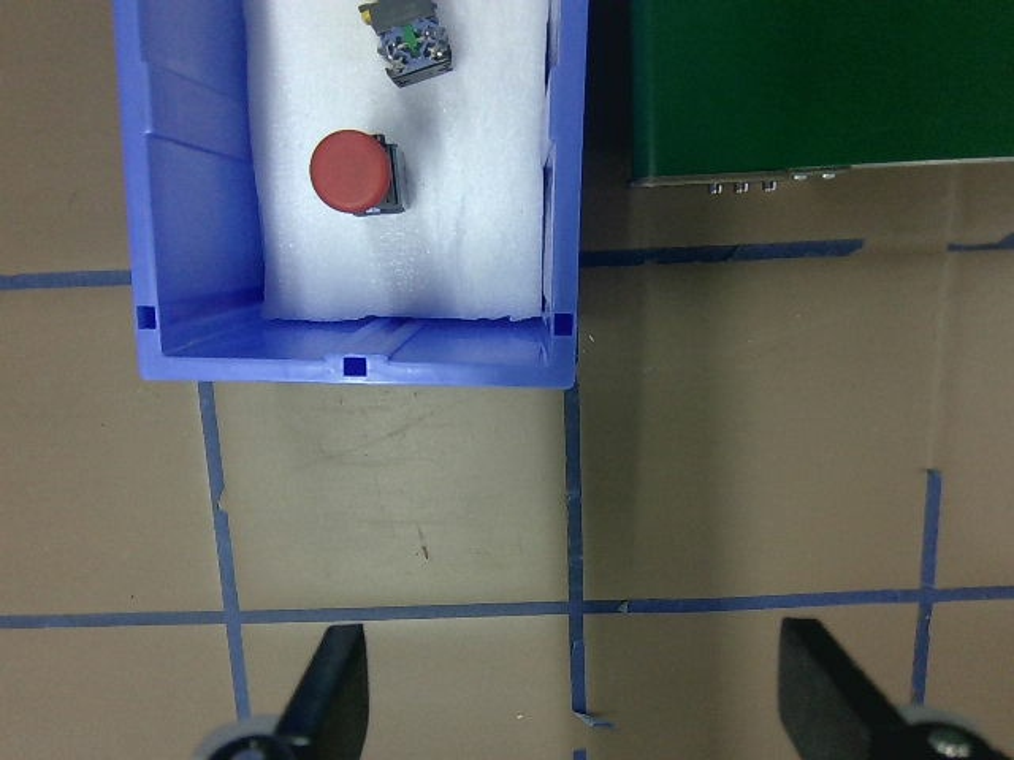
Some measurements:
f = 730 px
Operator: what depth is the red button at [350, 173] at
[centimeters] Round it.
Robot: Approximately 35 cm
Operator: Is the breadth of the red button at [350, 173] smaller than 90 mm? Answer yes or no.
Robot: Yes
